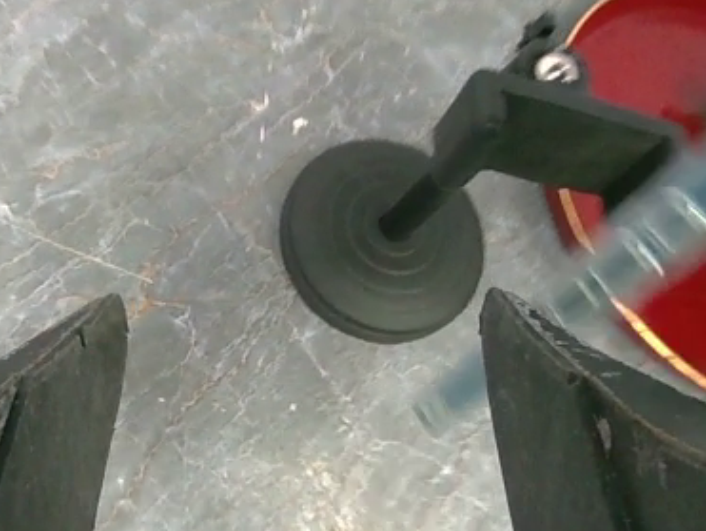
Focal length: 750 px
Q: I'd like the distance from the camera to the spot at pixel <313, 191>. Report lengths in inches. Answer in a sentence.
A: In camera coordinates, the spot at pixel <313, 191> has a depth of 15 inches.
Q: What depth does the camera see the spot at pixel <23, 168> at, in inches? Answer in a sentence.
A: In this image, the depth of the spot at pixel <23, 168> is roughly 14 inches.
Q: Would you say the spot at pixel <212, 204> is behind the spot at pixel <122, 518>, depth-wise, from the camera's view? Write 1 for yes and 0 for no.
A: 1
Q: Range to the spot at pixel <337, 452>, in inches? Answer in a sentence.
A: In camera coordinates, the spot at pixel <337, 452> has a depth of 14 inches.
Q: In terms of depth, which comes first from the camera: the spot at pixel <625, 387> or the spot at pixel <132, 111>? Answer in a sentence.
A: From the camera's viewpoint, the closer of the spot at pixel <625, 387> and the spot at pixel <132, 111> is the spot at pixel <625, 387>.
